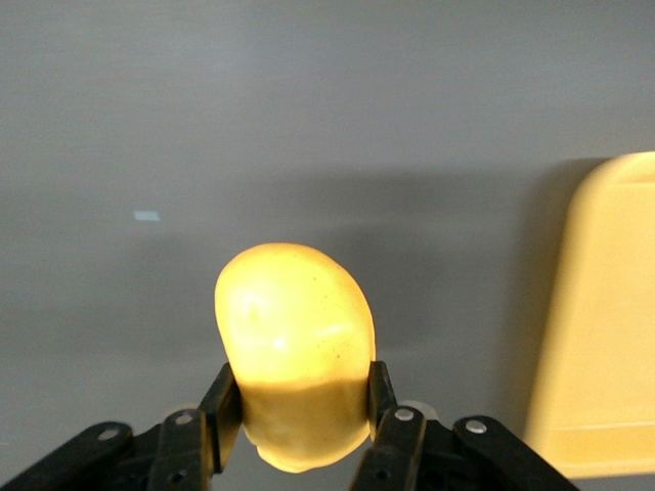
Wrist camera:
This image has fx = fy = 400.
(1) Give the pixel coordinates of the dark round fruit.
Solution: This image doesn't seem to have a dark round fruit in it.
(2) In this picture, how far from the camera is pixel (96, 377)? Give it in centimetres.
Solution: 26.6 cm
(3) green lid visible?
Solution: nope
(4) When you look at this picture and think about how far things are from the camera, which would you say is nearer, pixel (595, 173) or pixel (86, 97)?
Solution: pixel (86, 97)
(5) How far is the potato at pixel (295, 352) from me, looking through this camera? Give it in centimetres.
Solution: 12.5 cm
